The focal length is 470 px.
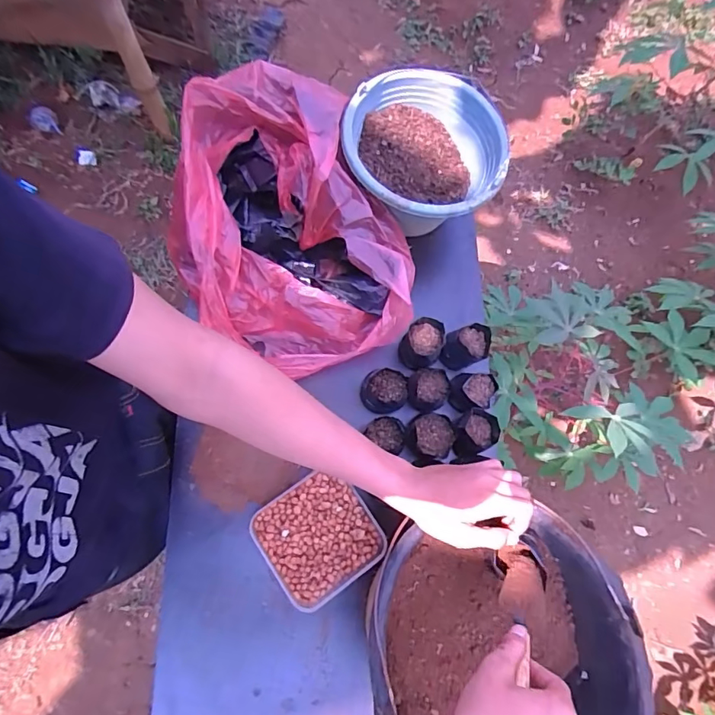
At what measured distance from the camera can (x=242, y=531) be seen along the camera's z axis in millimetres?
673

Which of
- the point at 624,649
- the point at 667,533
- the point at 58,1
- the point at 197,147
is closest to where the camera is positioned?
the point at 624,649

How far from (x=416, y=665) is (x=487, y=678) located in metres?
0.189

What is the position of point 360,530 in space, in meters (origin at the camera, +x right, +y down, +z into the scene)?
(0.004, 0.246, 0.668)

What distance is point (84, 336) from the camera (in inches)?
11.62

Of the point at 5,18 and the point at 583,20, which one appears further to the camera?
the point at 583,20

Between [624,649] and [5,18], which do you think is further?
[5,18]

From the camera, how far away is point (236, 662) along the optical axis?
63.6 cm

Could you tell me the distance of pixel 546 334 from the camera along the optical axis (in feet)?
3.406

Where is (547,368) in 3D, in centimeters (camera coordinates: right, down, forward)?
(62.2, 3.6, 153.0)

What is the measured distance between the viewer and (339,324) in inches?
28.08

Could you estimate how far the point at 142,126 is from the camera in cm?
157.7

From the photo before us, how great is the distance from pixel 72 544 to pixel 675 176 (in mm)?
2465

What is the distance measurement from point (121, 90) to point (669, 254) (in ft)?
7.025

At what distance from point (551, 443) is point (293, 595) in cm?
81.7

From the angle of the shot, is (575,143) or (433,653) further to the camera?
(575,143)

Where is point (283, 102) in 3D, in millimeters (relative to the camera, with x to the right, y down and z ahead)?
(-107, -372, 683)

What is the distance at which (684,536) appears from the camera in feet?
5.038

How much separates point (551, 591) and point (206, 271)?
0.606 m

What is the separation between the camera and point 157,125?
5.113 ft

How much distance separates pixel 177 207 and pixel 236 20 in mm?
1508

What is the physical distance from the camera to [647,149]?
1.858m

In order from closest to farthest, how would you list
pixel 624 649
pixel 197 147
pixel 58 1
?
pixel 624 649 < pixel 197 147 < pixel 58 1
